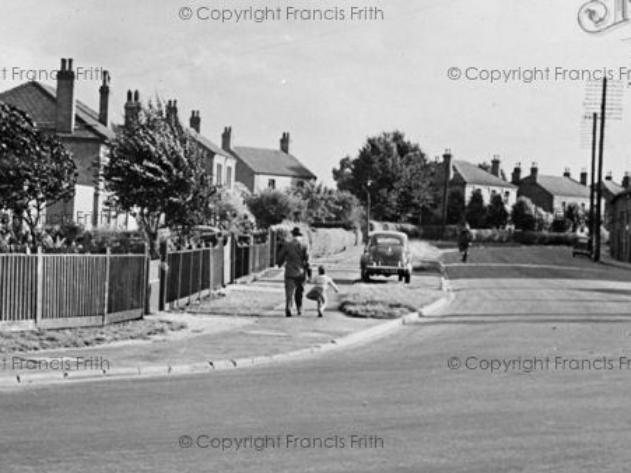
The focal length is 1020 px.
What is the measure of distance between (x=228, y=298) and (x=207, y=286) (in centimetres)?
92

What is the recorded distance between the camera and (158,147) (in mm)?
24392

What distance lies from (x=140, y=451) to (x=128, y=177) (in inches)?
652

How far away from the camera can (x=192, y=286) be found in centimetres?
2472

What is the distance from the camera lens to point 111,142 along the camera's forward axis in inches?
989

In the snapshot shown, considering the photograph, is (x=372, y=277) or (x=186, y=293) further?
(x=372, y=277)

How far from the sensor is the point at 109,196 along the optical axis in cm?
2579

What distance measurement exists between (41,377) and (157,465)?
553 centimetres

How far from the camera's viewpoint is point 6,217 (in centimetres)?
2629

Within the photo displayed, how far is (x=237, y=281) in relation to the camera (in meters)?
33.1

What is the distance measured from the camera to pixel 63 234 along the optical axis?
33885 mm

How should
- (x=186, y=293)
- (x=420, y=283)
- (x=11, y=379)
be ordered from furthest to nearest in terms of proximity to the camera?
(x=420, y=283), (x=186, y=293), (x=11, y=379)

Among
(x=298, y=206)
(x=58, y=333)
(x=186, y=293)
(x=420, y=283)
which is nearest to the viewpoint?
(x=58, y=333)

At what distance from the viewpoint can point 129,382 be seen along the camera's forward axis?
12.8 m

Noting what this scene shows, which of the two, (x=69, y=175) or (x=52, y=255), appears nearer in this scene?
(x=52, y=255)

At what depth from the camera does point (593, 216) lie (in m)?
78.5

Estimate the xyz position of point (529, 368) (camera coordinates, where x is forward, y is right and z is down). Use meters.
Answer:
(14.56, 3.03, 1.87)

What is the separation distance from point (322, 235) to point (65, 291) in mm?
41676

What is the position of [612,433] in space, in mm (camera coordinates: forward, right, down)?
(9569, 2746, 1821)

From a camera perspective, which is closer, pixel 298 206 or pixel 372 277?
pixel 372 277

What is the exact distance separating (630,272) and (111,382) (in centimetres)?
4486

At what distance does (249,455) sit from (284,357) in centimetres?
768

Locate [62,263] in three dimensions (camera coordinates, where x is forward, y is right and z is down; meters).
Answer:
(17.68, -4.43, 0.48)
